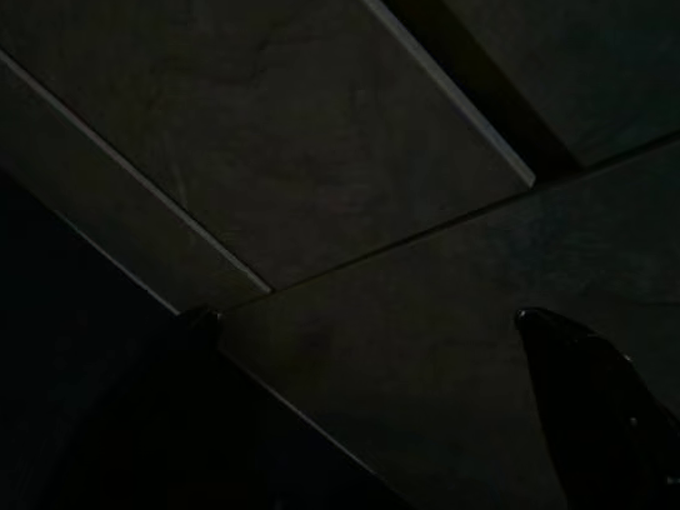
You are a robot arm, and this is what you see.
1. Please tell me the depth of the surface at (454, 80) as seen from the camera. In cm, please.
18 cm
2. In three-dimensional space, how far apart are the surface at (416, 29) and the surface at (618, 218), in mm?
99 mm
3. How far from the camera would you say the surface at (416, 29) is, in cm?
17 cm
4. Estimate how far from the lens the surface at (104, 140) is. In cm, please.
35 cm
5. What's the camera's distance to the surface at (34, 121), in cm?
38 cm
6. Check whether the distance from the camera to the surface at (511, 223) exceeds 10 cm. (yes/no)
Yes
